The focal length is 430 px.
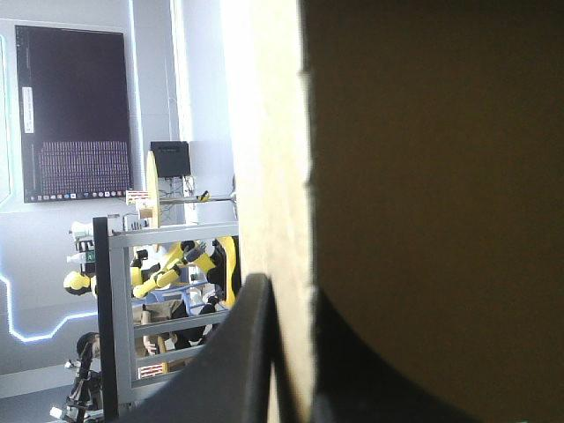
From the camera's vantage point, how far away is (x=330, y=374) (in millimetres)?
70

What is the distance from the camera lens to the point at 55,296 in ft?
14.147

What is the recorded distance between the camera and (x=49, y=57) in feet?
14.380

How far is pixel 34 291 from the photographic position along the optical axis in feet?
13.966

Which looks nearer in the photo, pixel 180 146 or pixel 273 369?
pixel 273 369

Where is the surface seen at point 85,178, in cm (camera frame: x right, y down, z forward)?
(-195.6, -11.5, 443.9)

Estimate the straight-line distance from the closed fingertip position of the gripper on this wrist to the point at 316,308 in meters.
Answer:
0.029

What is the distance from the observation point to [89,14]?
14.763 ft

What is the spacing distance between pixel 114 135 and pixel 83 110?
14.84 inches

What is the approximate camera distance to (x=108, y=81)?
4543 millimetres

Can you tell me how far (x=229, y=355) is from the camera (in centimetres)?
7.7

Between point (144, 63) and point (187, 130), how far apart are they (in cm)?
112.0

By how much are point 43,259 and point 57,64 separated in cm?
193.9

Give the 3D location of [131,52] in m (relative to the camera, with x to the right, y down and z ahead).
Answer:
(-1.536, -1.442, 4.600)

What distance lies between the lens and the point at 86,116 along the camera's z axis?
447.2 centimetres

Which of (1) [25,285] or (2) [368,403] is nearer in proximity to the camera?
(2) [368,403]

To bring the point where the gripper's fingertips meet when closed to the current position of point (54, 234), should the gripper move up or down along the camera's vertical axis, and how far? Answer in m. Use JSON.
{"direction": "down", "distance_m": 0.412}

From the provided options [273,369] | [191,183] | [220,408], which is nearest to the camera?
[220,408]

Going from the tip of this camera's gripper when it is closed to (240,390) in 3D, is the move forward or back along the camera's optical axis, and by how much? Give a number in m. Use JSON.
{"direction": "back", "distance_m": 0.054}

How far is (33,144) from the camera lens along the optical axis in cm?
428.6

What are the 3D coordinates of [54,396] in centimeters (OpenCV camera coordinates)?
(-210.8, 194.4, 414.2)

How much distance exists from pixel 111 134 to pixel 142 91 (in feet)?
1.809

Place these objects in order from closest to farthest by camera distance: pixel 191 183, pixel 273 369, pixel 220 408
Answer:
pixel 220 408 → pixel 273 369 → pixel 191 183

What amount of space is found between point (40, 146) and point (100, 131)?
559 millimetres

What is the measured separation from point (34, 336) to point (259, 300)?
4953mm

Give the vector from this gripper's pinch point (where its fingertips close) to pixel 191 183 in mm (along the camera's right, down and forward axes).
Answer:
(-792, -87, 3848)
